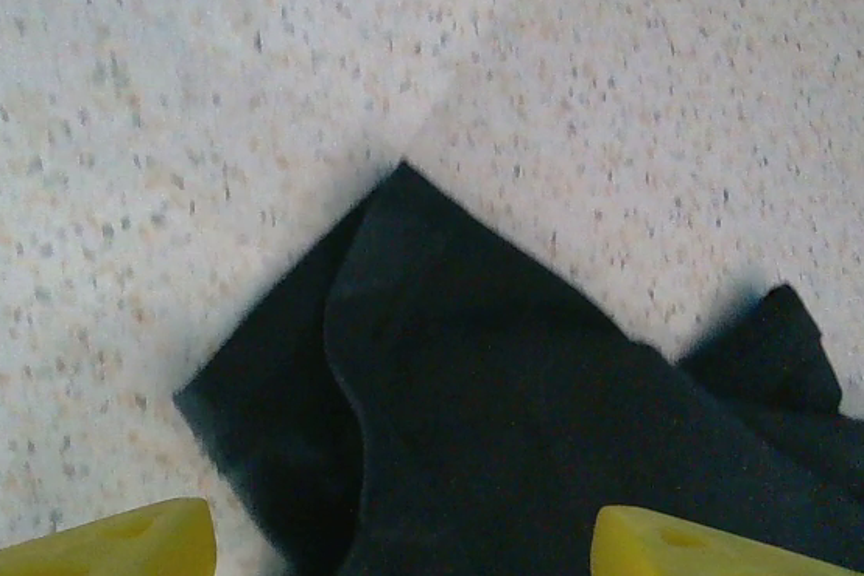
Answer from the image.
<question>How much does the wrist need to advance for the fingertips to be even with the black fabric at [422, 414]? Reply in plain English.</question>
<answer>For the fingertips to be even with the black fabric at [422, 414], the arm must advance 63 mm.</answer>
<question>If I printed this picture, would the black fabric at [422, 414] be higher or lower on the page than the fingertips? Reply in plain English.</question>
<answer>In the picture, the black fabric at [422, 414] appears higher than the fingertips.</answer>
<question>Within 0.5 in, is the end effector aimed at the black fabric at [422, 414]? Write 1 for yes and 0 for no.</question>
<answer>0</answer>
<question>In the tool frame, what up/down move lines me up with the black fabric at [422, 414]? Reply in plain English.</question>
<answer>The up/down move of the end effector in its own frame that lines it up with the black fabric at [422, 414] is 23 mm down.</answer>
